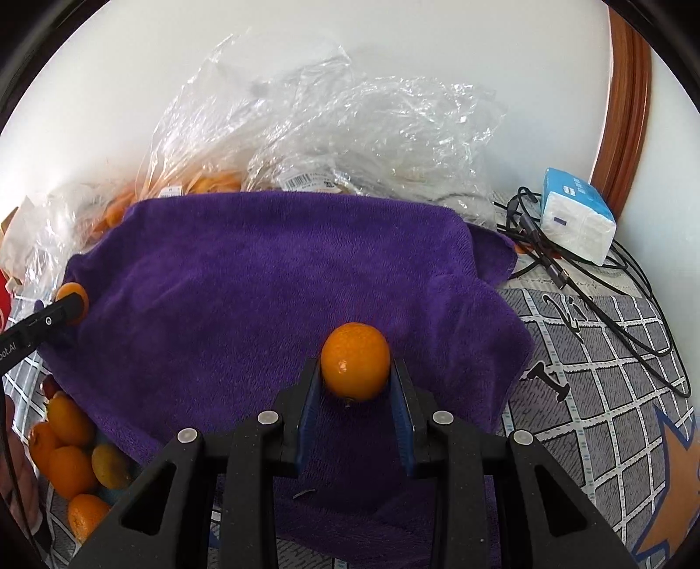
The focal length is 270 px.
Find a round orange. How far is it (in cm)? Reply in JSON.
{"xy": [355, 358], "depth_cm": 10.6}
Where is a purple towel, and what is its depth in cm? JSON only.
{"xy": [212, 295], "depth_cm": 17.1}
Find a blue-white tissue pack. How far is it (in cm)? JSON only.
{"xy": [577, 220], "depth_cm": 19.8}
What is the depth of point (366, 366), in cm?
10.6
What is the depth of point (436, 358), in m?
0.136
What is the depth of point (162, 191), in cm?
25.1
